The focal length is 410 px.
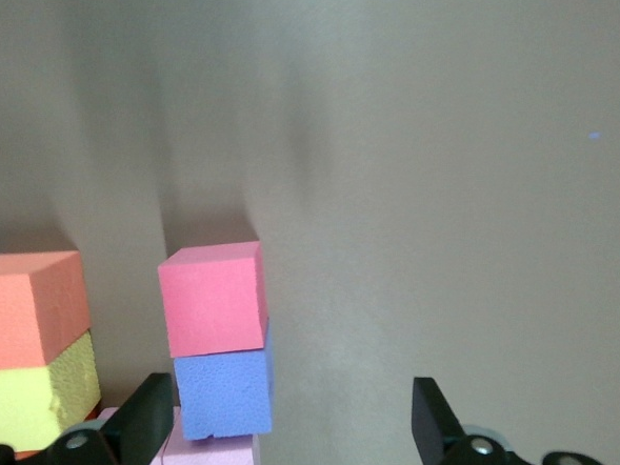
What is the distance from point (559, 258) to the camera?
328 mm

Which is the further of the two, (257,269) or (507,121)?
(507,121)

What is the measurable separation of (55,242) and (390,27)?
286 millimetres

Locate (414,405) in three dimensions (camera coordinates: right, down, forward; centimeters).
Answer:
(3.8, 6.3, 14.5)

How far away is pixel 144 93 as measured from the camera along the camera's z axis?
0.286m

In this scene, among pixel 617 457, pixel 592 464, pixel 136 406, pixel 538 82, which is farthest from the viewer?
pixel 617 457

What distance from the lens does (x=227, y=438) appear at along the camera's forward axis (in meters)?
0.274

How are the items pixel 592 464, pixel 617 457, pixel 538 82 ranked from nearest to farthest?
pixel 592 464, pixel 538 82, pixel 617 457

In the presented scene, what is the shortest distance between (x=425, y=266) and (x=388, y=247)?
0.034 metres

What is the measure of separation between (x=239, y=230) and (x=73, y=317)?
0.428 feet

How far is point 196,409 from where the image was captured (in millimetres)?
257

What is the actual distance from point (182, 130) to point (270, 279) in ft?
0.410

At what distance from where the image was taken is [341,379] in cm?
33.1

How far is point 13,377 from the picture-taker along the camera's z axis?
25.3 cm

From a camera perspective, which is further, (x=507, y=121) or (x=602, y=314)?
(x=602, y=314)

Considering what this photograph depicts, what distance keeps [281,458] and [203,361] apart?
0.146 metres

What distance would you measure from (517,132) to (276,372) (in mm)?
266

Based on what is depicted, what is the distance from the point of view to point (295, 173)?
302mm

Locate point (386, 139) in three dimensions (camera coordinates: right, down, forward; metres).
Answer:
(0.057, -0.069, 0.303)

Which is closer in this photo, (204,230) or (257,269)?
(257,269)

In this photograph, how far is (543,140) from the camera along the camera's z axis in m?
0.311

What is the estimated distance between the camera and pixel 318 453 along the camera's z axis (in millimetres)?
341

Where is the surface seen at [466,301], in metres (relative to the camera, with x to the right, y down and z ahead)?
(0.128, 0.056, 0.328)
